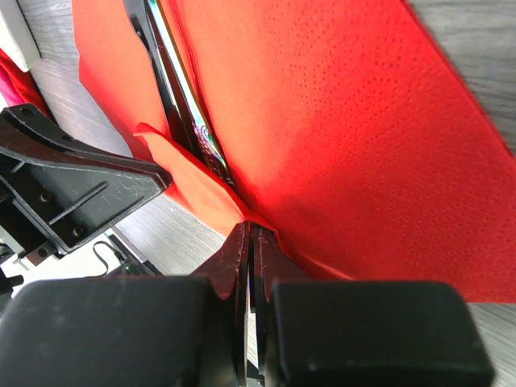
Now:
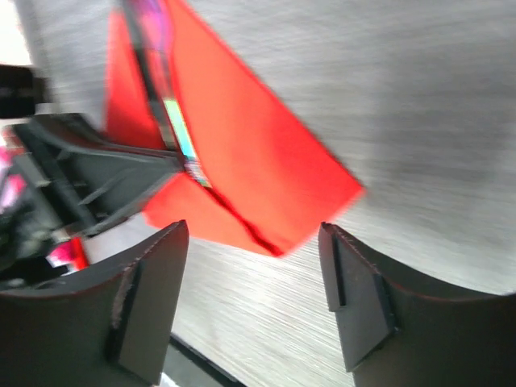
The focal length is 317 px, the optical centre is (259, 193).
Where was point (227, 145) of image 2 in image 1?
[246, 96]
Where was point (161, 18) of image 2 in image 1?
out of view
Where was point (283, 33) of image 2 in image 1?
out of view
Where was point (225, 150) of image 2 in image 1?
[242, 104]
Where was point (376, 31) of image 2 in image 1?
out of view
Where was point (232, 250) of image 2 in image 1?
hidden
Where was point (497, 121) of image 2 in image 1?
out of view
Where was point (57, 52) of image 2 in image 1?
out of view
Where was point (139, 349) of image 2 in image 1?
on the gripper
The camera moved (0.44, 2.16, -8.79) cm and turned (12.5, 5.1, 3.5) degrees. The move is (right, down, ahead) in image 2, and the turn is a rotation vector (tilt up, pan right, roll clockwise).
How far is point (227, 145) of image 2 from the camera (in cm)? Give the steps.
Same point in image 1: (246, 96)
Lens distortion: small
With the camera's turn undone = (246, 96) rotated by (-12.5, -5.1, -3.5) degrees = (215, 169)
Disparity in y = 169 - 145 = 24 px
Pixels from centre = 169 - 193 = -24 px
Depth = (focal length · move down - pixels from centre · move ahead) / disparity = (317 · 2.16 - (-24) · (-8.79)) / 24 = (684.72 - 210.96) / 24 = 473.76 / 24 = 19.7 cm
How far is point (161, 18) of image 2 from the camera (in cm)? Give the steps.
Same point in image 1: out of view, so can't triangulate
Depth by eye ≈ 18.8 cm
